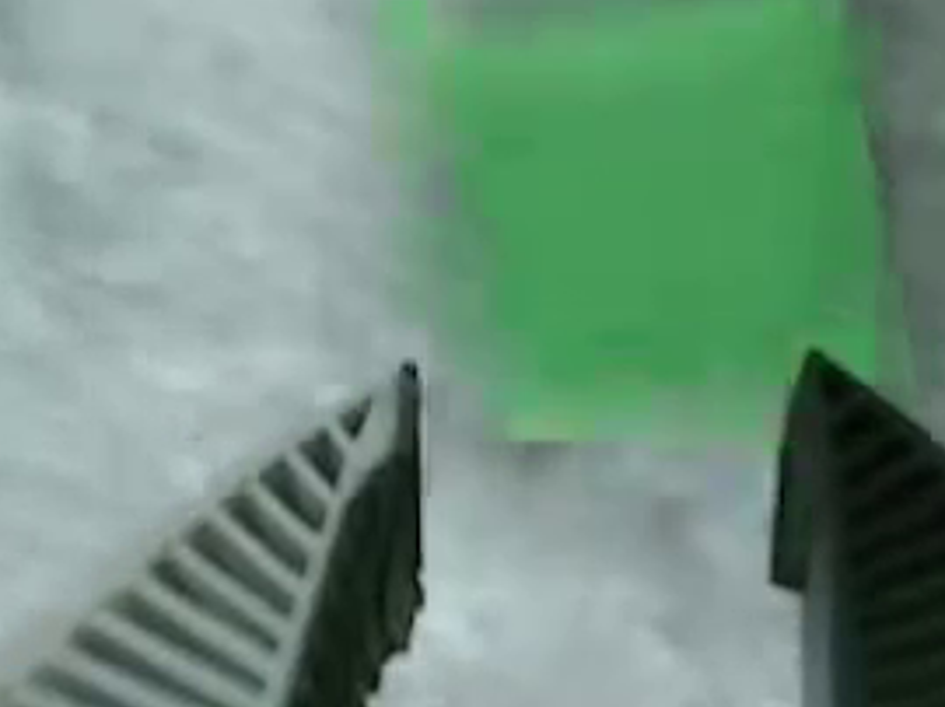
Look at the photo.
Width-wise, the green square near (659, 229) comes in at 40 millimetres.
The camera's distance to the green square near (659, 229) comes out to 139 millimetres.
